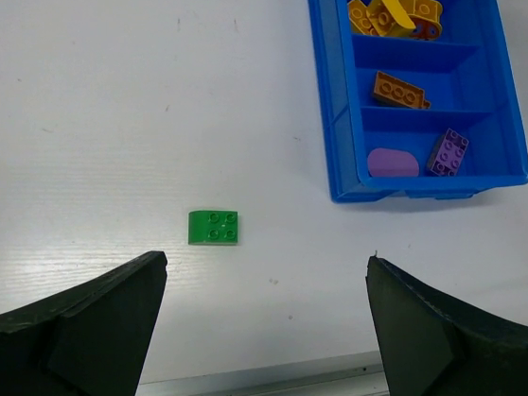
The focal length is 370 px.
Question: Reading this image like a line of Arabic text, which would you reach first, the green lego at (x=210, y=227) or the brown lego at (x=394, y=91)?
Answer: the brown lego

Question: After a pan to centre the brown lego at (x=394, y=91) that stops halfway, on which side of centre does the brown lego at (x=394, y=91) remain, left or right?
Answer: right

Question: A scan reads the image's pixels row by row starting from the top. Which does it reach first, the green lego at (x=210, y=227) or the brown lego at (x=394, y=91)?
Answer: the brown lego

